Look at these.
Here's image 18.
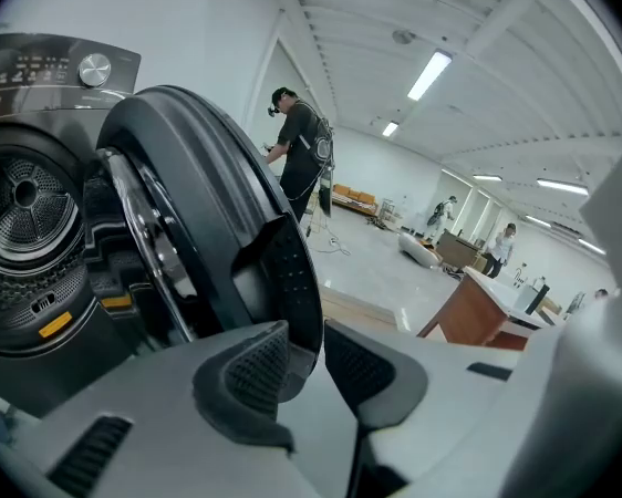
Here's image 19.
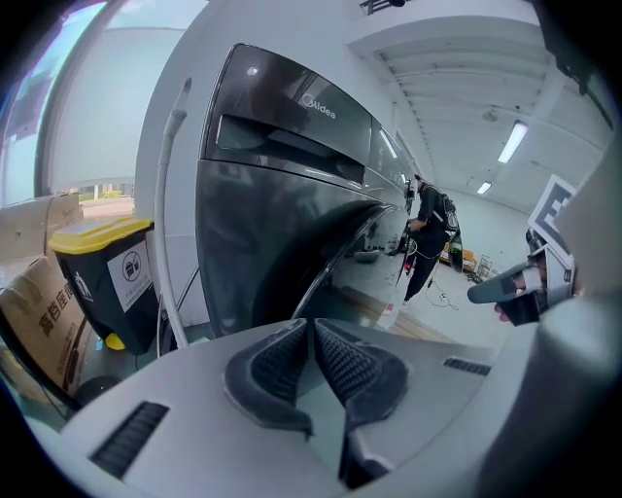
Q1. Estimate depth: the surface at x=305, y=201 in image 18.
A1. roughly 1.43 m

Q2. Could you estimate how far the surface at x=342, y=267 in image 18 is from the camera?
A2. roughly 1.97 m

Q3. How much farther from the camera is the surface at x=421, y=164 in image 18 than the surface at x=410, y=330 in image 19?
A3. 3.44 m

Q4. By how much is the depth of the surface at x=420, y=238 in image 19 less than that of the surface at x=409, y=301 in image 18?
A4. 0.40 m

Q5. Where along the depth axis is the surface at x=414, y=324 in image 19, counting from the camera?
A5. roughly 1.10 m

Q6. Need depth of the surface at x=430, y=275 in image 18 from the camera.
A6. roughly 2.65 m

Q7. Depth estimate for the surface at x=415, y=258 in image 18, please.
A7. roughly 3.03 m

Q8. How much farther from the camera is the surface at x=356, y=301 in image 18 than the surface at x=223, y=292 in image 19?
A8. 1.19 m

